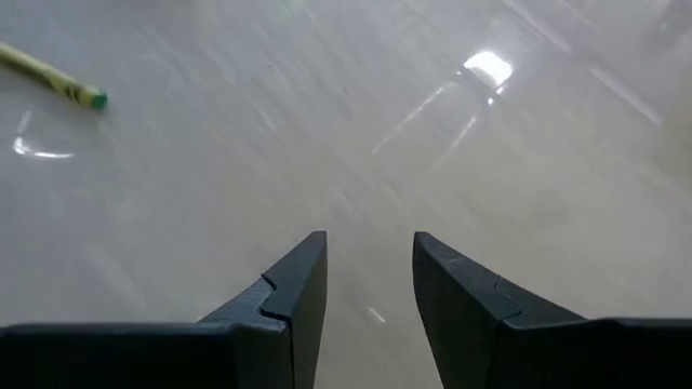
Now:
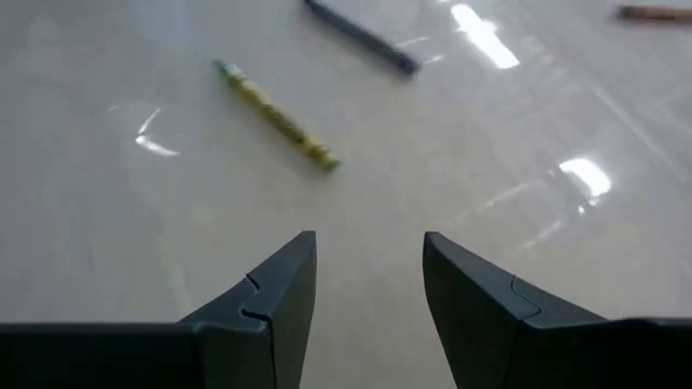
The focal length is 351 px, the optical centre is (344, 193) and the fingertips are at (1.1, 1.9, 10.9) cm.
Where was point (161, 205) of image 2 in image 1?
out of view
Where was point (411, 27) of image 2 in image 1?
out of view
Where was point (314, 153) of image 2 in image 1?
[70, 92]
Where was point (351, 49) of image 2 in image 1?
out of view
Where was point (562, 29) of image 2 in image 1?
out of view
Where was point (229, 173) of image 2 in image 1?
out of view
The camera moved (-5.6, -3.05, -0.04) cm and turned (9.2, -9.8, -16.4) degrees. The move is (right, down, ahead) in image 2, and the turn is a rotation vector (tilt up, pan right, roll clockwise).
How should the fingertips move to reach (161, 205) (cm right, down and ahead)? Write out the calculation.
In image 1: out of view, so can't triangulate
Depth ≈ 15.7 cm
Right of the camera = (x - centre x) × depth / focal length = (161 - 344) × 15.7 / 351 = -8.2 cm
Down from the camera = (y - centre y) × depth / focal length = (205 - 193) × 15.7 / 351 = 0.5 cm
From the fingertips = (right, down, depth) - fingertips = (-8.2, 0.5, 15.7) - (1.1, 1.9, 10.9) = (-9.3, -1.4, 4.8) cm
Between the fingers? no
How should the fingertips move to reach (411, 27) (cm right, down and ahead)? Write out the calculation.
In image 1: out of view, so can't triangulate
Depth ≈ 22.9 cm
Right of the camera = (x - centre x) × depth / focal length = (411 - 344) × 22.9 / 351 = 4.4 cm
Down from the camera = (y - centre y) × depth / focal length = (27 - 193) × 22.9 / 351 = -10.8 cm
From the fingertips = (right, down, depth) - fingertips = (4.4, -10.8, 22.9) - (1.1, 1.9, 10.9) = (3.3, -12.7, 12.0) cm
Between the fingers? no
